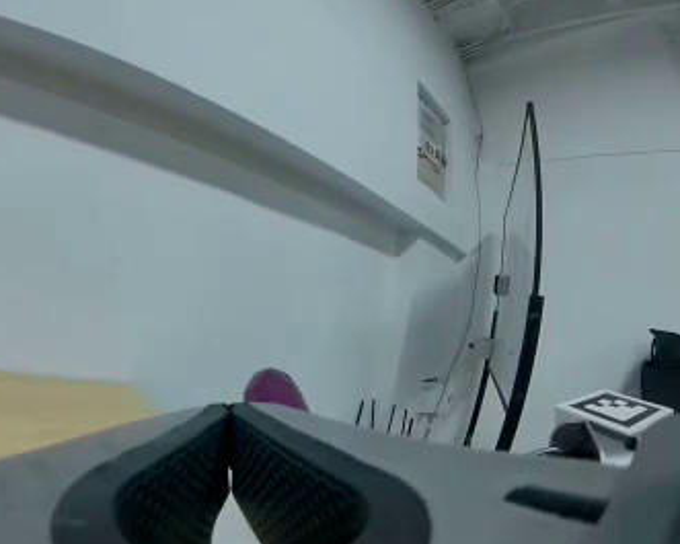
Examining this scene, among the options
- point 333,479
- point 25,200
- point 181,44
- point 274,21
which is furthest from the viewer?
point 274,21

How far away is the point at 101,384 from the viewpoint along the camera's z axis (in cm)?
60.8

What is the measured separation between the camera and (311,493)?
7.5 cm

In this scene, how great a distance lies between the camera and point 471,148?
246.4 cm

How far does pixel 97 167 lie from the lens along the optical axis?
588 mm

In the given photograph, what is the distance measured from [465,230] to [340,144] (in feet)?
4.86

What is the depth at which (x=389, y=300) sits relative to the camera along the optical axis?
177.2cm

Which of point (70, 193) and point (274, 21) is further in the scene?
point (274, 21)

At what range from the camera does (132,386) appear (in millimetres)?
674

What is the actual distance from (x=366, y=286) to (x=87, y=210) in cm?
126.3

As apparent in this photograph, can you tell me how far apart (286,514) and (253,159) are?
105.8 centimetres

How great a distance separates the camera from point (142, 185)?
2.272 ft

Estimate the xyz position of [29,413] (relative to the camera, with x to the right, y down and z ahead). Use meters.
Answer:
(-0.540, 0.287, 0.354)

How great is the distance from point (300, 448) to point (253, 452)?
2.0cm

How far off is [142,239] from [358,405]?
1.37m

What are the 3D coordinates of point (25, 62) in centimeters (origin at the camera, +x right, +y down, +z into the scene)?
(-71.0, -53.3, 39.4)

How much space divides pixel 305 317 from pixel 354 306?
33.7 centimetres

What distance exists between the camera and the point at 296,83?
0.93 m

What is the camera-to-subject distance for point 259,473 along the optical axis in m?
0.09

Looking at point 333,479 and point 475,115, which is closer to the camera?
point 333,479

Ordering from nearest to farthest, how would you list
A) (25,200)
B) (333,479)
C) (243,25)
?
(333,479) → (25,200) → (243,25)

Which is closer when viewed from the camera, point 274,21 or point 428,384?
point 274,21

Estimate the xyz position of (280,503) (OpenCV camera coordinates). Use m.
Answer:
(-0.013, 0.070, 0.082)
